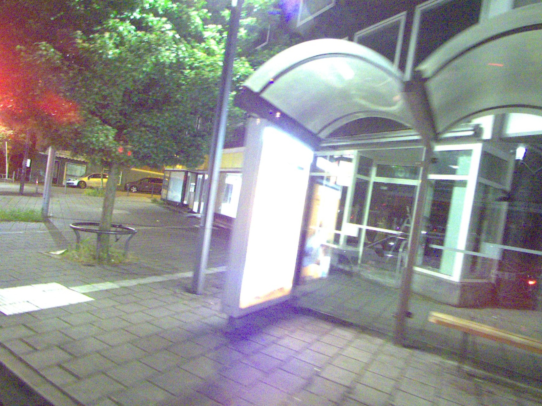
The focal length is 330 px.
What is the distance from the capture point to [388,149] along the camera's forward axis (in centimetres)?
802

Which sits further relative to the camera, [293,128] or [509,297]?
[509,297]

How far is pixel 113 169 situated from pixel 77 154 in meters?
0.76

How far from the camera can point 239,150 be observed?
557 inches

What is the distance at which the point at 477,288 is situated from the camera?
6551 millimetres

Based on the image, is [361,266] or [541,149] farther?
[361,266]

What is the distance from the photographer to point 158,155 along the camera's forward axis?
6160 mm

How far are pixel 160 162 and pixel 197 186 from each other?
42.8 feet

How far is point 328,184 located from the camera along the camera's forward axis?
9.82m

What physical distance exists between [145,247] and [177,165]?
2.74 meters

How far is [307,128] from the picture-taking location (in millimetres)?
4295

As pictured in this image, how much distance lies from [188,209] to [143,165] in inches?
500

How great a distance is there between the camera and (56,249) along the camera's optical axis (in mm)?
6845

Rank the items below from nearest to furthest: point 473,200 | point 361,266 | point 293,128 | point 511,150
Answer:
point 293,128
point 473,200
point 511,150
point 361,266

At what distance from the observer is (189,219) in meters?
15.8

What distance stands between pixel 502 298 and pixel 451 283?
52.9 inches

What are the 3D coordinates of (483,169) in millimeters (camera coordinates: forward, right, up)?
(6542, 4098, 615)

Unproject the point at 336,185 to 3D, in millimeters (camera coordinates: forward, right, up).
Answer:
(9815, 1916, 473)

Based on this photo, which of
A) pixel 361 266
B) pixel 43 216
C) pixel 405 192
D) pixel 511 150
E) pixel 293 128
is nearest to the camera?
pixel 293 128

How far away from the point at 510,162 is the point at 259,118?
6090mm

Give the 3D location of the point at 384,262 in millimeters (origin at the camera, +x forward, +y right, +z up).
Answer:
(10595, 3598, -1801)

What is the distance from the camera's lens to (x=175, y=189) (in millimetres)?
22797

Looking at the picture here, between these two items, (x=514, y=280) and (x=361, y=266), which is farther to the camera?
(x=361, y=266)
